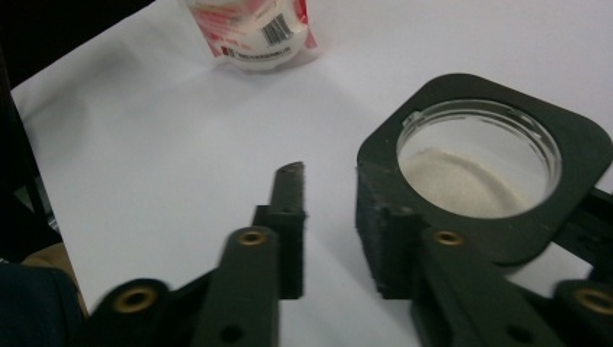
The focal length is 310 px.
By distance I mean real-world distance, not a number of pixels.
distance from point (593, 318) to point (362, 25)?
roughly 314 millimeters
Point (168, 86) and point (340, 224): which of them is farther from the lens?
point (168, 86)
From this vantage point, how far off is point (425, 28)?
roughly 288 millimeters
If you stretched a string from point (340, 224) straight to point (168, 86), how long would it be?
roughly 252 millimeters
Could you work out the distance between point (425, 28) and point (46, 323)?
roughly 400 millimeters
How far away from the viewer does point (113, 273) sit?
roughly 230 millimeters
